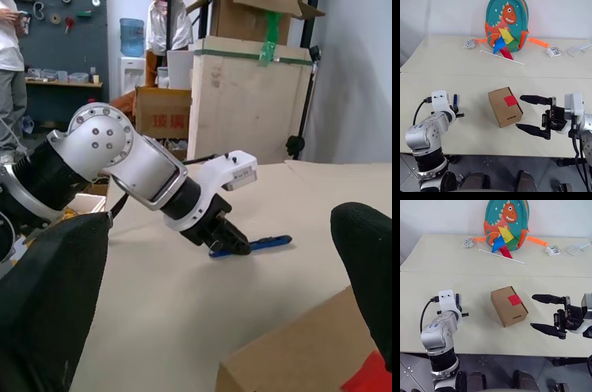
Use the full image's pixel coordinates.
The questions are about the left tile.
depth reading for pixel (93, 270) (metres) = 0.086
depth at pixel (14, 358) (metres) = 0.056
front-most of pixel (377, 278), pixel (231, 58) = pixel (377, 278)
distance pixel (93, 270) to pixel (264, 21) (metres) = 1.130
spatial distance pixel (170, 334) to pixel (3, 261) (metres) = 0.162
